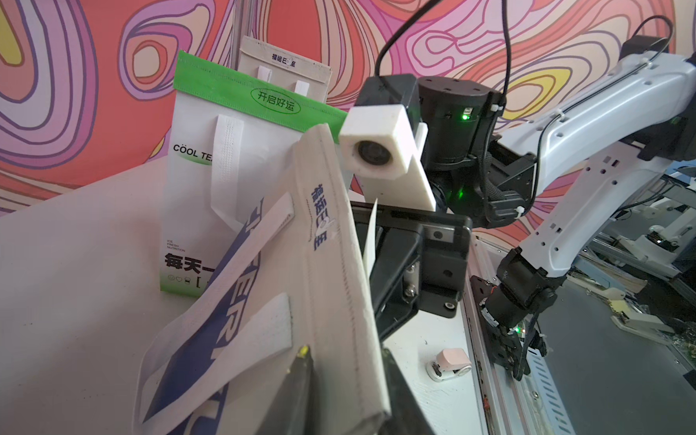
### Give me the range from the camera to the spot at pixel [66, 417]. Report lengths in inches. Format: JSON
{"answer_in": 9.1}

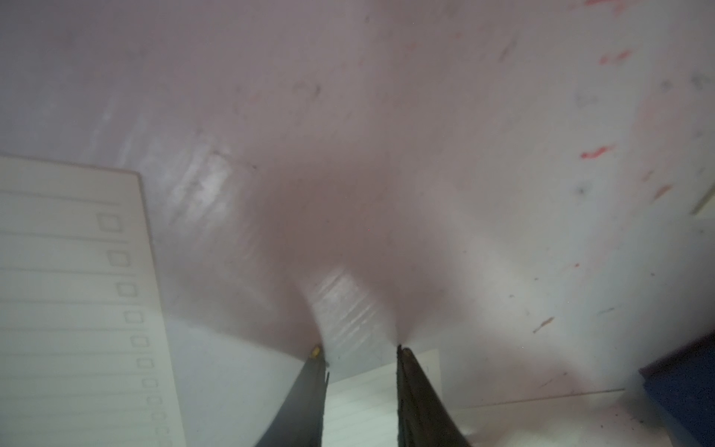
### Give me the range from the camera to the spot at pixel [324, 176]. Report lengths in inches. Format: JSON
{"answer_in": 2.5}

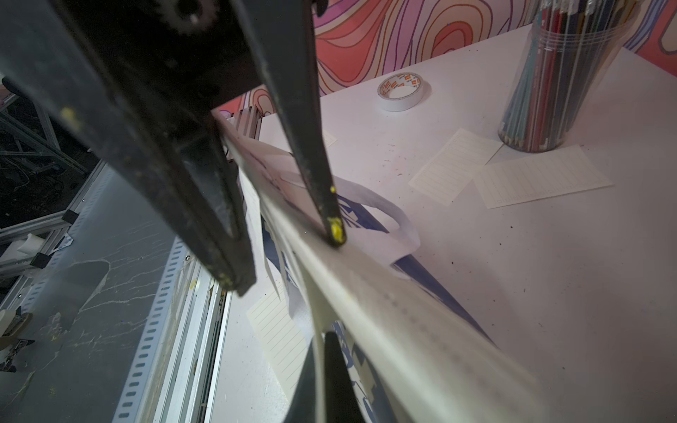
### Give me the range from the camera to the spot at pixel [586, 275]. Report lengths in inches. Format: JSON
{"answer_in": 10.2}

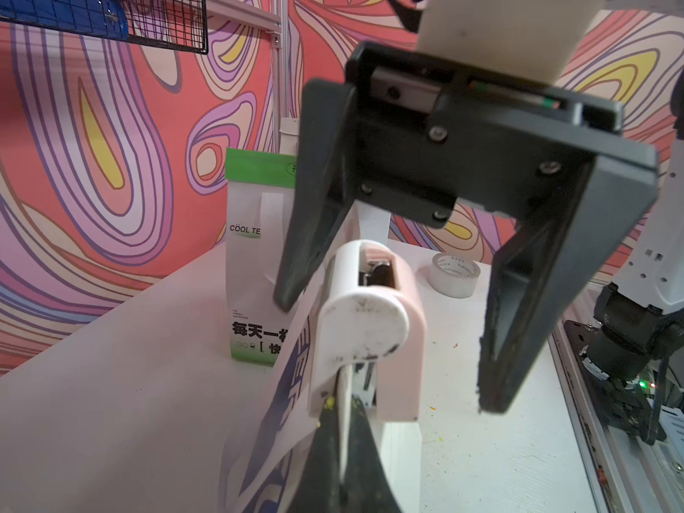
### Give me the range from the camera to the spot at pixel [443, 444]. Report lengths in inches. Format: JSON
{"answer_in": 13.7}

